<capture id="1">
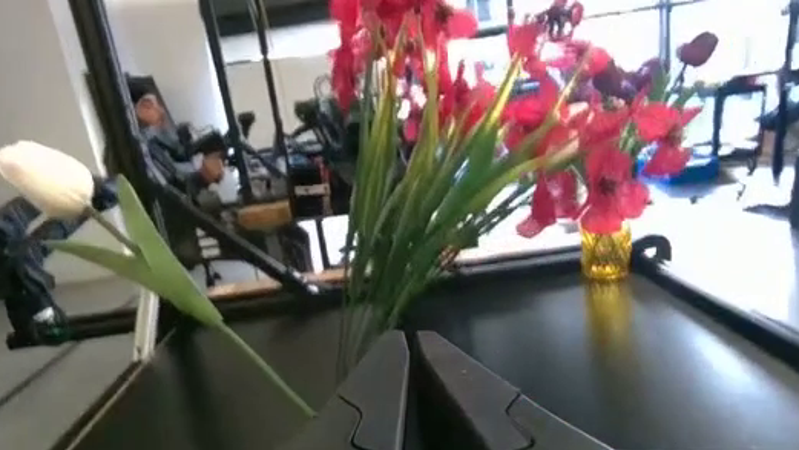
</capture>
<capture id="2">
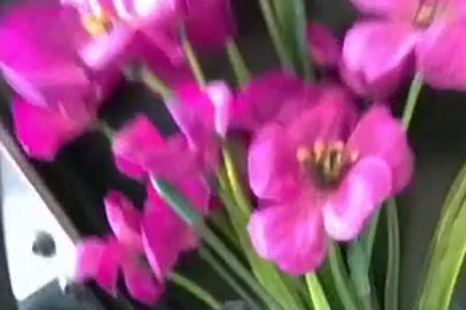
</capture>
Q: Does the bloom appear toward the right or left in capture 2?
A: right
